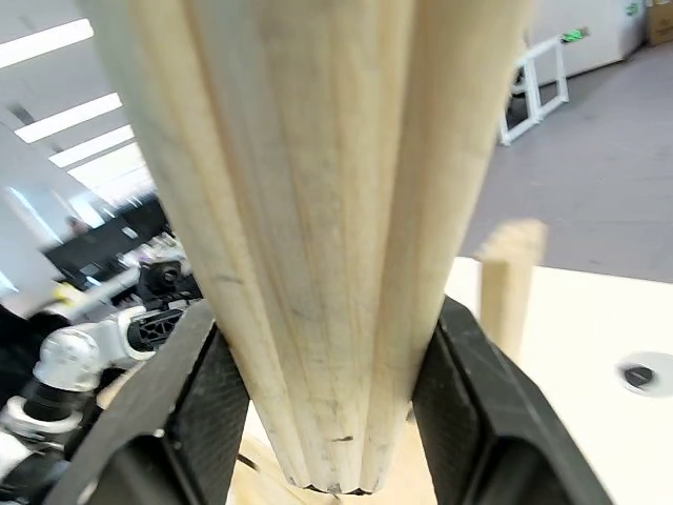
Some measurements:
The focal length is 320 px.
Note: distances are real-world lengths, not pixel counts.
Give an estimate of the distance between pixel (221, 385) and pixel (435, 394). About 4.4 centimeters apart.
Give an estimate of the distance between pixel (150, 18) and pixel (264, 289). About 3.9 centimeters apart.
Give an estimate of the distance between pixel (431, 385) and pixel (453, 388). About 1.0 centimeters apart.
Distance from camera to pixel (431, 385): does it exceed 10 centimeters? no
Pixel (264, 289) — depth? Close to 5.7 centimeters.
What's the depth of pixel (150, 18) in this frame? 3.7 centimeters, roughly.
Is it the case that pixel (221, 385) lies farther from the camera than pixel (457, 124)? yes
